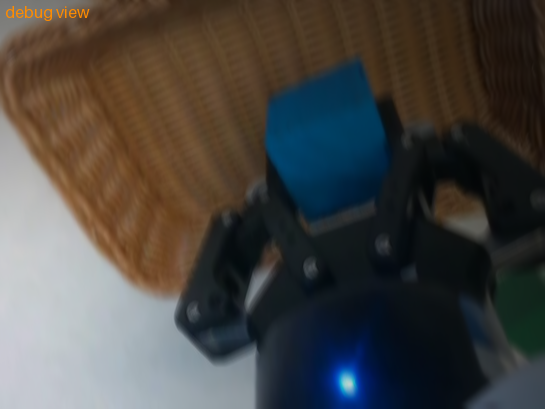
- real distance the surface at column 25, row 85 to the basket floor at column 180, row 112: 9.3 cm
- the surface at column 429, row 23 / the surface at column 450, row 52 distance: 2.3 cm
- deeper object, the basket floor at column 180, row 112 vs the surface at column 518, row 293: The surface at column 518, row 293
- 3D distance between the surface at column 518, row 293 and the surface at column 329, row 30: 25.2 cm
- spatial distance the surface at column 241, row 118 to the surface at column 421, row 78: 12.1 cm
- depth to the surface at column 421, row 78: 33.7 cm
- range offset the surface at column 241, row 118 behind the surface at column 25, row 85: 5.3 cm
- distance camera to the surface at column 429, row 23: 32.1 cm
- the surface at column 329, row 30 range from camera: 32.2 cm
